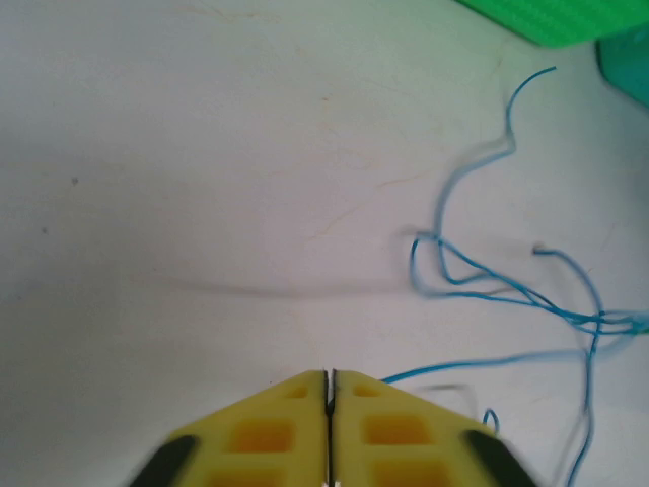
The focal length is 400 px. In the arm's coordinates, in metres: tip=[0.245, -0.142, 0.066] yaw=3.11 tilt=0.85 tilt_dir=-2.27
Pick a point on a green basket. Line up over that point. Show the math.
Green basket: pixel (551, 22)
Spot straight below the gripper: (243, 368)
Gap right in the picture: about 0.169 m
Gap up in the picture: about 0.184 m
Picture right, in the arm's axes = (cos(yaw), sin(yaw)) = (cos(3.11), sin(3.11)) = (-1.000, 0.032)
Picture up, in the arm's axes = (-sin(yaw), cos(yaw)) = (-0.032, -1.000)
Move = gap right * picture right + gap up * picture up = 0.169 * (-1.000, 0.032) + 0.184 * (-0.032, -1.000) = (-0.175, -0.179) m
Target = tip + move = (0.245, -0.142) + (-0.175, -0.179) = (0.070, -0.321) m
Length of the move = sqrt((-0.175)^2 + (-0.179)^2) = 0.250 m
Already lined up (within 0.02 m)? 0.250 >= 0.02, so no
